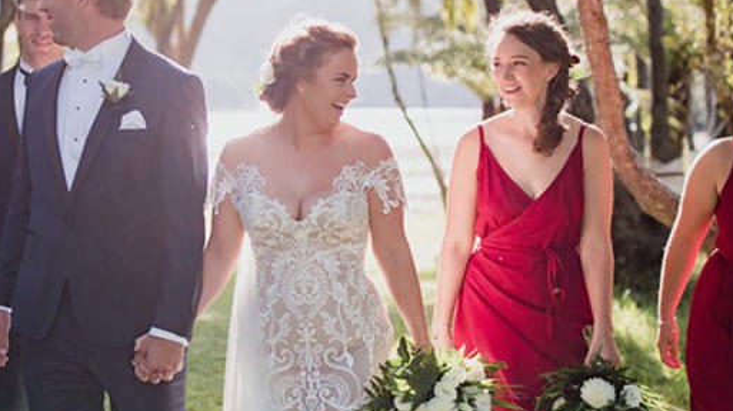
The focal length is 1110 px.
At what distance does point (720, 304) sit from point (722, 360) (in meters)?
0.21

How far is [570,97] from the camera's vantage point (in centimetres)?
445

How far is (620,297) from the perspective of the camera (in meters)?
11.8

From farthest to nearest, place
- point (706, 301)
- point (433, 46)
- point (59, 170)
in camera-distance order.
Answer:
point (433, 46) → point (706, 301) → point (59, 170)

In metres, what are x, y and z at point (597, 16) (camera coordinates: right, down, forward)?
(1.18, -0.97, 5.81)

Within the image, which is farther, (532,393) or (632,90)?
(632,90)

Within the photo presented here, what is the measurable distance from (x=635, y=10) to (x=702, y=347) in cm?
2295

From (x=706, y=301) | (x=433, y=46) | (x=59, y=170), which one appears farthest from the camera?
(x=433, y=46)

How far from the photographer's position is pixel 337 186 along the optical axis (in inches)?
157

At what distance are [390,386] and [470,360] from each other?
29 cm

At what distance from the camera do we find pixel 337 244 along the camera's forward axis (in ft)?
13.3

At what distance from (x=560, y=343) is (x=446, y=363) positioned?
2.17 feet

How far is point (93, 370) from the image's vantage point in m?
3.62

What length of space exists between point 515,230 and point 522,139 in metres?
0.36

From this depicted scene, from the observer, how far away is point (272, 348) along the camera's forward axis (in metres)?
4.08

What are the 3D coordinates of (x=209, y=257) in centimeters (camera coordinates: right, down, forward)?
(-59, 20, 413)

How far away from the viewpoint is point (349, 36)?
154 inches

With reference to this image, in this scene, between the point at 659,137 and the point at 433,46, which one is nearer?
the point at 659,137

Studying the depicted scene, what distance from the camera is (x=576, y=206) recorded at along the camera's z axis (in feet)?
14.1

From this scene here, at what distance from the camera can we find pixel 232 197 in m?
4.07

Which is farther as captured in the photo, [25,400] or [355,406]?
[25,400]

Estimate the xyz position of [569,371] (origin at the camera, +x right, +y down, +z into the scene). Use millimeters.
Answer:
(699, 577, 3972)

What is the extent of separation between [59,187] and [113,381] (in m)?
0.67
